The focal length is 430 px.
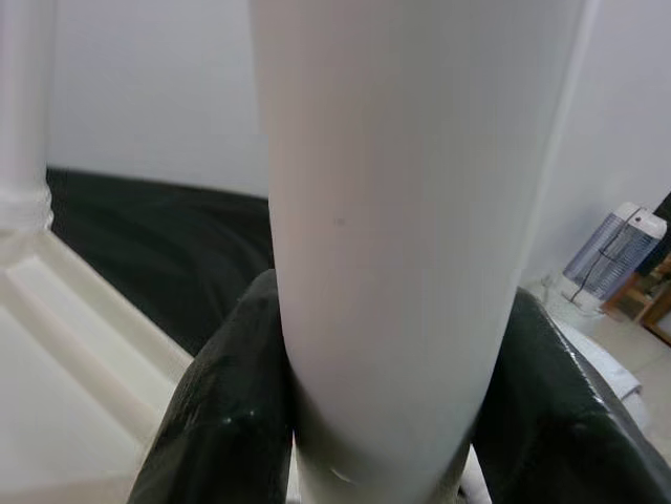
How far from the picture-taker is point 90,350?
12.95 inches

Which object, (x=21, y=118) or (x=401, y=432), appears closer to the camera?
(x=401, y=432)

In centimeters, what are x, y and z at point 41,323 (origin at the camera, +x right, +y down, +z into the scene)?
(-23.4, 5.5, 33.0)

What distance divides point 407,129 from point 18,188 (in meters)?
0.413

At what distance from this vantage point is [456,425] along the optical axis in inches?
2.45

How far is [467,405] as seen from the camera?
6.1cm

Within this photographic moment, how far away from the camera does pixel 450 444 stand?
0.209 feet

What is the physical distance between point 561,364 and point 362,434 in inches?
1.14

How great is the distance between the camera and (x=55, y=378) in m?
0.304

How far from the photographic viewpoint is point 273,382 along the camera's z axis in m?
0.058

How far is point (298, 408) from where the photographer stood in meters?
0.067

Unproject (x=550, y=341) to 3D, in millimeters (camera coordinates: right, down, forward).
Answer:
(30, 13, 62)

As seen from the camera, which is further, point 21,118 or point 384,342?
point 21,118

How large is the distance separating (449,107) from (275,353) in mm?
40

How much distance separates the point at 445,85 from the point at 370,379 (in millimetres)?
37

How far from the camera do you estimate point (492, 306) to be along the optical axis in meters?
0.056

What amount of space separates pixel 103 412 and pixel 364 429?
0.305 m

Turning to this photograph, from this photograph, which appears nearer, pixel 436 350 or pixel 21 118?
pixel 436 350

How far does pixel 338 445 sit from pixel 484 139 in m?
0.048

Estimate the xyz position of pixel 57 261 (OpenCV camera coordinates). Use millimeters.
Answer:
(-248, 7, 369)

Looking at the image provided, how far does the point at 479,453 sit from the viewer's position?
68 mm
